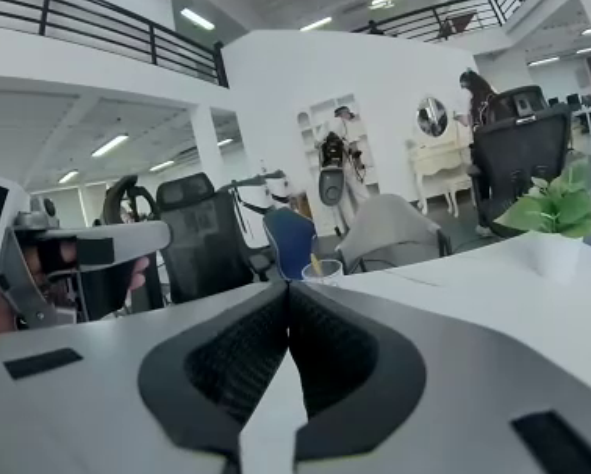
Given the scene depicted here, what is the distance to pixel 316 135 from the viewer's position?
314.0cm

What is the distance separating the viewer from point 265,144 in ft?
11.46

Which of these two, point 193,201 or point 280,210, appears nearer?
point 193,201

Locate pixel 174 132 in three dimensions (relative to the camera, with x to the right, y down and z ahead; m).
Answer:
(-2.561, -2.060, 4.223)

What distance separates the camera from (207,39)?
13.953 ft

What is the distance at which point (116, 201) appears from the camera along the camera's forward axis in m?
0.47

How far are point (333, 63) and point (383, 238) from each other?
9.535 feet

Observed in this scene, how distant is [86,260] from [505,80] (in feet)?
21.05

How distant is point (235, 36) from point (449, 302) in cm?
675.0

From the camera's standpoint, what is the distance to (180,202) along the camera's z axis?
1.26m

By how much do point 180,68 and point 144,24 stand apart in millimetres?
935

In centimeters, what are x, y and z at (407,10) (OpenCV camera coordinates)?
(335.9, -622.7, 431.5)

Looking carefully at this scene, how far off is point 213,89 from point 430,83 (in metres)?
3.25

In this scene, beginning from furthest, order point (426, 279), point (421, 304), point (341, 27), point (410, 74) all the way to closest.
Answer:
point (341, 27)
point (410, 74)
point (426, 279)
point (421, 304)

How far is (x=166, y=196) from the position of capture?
1226 mm

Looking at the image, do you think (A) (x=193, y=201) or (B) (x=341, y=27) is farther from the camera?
(B) (x=341, y=27)

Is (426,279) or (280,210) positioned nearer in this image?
(426,279)

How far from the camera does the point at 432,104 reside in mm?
2561

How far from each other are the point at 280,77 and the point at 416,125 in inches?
85.35

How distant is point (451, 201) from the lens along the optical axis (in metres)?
2.45

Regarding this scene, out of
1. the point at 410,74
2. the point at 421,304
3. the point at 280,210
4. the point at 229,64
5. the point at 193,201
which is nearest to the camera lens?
the point at 421,304

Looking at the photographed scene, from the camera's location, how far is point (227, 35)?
14.095ft

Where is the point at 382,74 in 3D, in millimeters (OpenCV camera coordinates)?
(1237, -2170, 2606)
